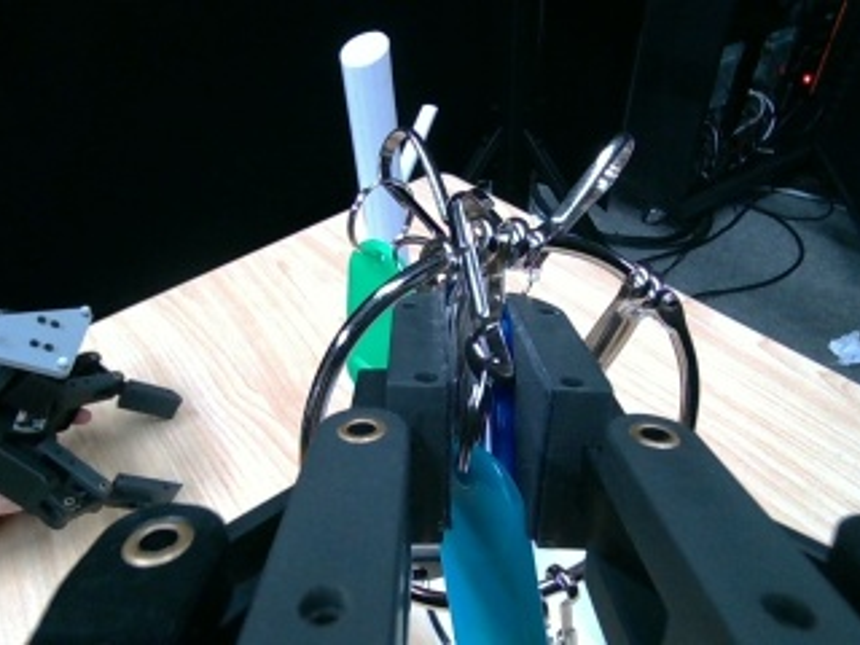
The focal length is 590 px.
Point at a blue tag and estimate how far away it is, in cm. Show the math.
Location: (482, 530)
Edge pixels: (443, 556), (530, 542)
Apparent span = √((530 − 443)² + (556 − 542)²) = 88 px
Actual span ≈ 1.4 cm
Depth = focal length × actual span / apparent span = 590 × 1.4 / 88 = 9.4 cm
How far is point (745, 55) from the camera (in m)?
1.505
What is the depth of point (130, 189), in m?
0.946
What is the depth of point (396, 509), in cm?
6.0
